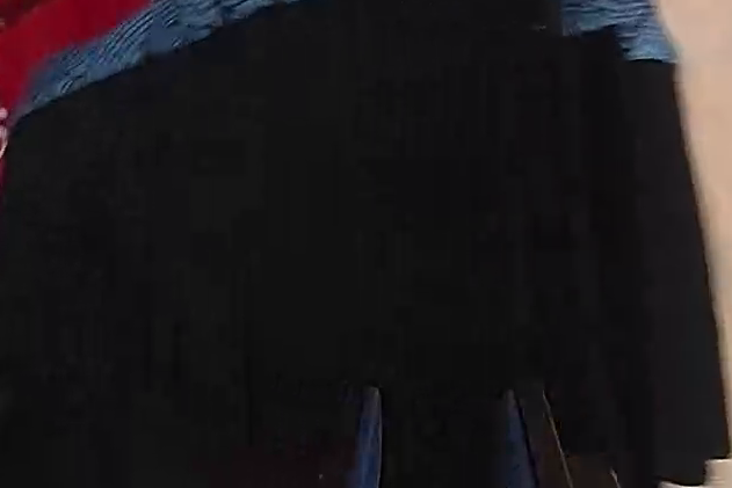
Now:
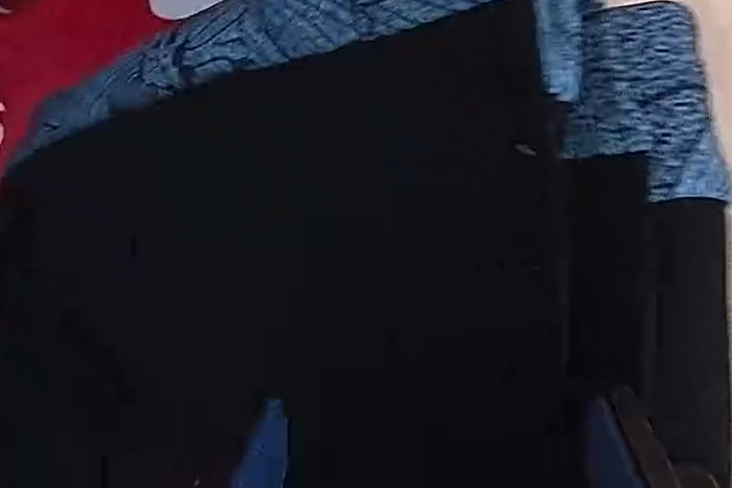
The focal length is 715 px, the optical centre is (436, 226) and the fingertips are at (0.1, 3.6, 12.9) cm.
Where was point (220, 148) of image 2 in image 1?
[265, 70]
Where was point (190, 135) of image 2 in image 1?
[227, 69]
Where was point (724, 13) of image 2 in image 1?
out of view
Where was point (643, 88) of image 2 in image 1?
out of view
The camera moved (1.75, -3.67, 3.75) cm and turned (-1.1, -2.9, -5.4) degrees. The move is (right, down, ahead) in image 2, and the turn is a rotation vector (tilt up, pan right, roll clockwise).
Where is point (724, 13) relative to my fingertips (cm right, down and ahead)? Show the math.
Same point in image 1: out of view, so can't triangulate
Estimated depth ≈ 18.7 cm
Right of the camera ≈ 8.3 cm
Down from the camera ≈ -6.1 cm
From the fingertips = (right, down, depth) − fingertips = (8.3, -6.1, 18.7) − (0.1, 3.6, 12.9) = (8.2, -9.7, 5.8) cm
Between the fingers? no
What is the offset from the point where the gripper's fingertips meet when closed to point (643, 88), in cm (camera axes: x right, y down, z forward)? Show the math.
Same point in image 1: out of view, so can't triangulate
Estimated depth ≈ 14.9 cm
Right of the camera ≈ 4.5 cm
Down from the camera ≈ -3.0 cm
From the fingertips = (right, down, depth) − fingertips = (4.5, -3.0, 14.9) − (0.1, 3.6, 12.9) = (4.4, -6.6, 2.0) cm
Between the fingers? no
